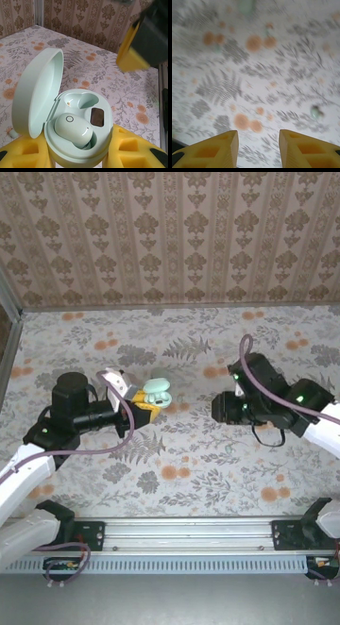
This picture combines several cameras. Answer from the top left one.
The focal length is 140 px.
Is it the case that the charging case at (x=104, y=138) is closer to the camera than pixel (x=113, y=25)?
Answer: yes
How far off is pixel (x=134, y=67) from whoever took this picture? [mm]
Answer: I'd estimate 180 millimetres.
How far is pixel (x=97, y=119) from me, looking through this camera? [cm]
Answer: It's roughly 8.9 centimetres from the lens.
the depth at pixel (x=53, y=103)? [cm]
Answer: Estimated at 9.7 centimetres.
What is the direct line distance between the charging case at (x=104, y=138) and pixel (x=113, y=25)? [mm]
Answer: Around 708 millimetres, point to point.
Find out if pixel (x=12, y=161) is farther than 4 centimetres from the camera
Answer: yes
